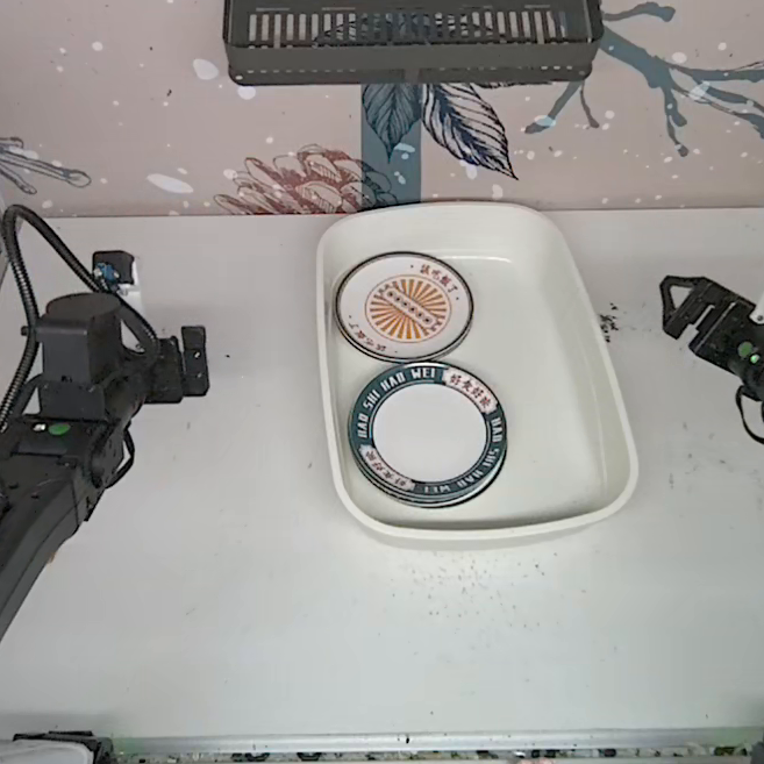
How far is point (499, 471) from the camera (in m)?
0.95
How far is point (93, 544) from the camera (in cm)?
92.6
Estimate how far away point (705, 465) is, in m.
0.99
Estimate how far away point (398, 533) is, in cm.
85.4
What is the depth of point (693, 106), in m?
1.14
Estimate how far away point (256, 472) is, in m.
0.98
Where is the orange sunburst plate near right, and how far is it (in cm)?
(392, 305), 111.7 cm
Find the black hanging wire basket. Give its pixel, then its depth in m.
(352, 36), 1.073 m
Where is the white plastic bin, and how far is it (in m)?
(572, 465), 0.967 m
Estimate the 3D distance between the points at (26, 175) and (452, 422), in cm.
70.7
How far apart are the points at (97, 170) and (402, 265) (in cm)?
46.4
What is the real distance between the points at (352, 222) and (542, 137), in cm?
30.1
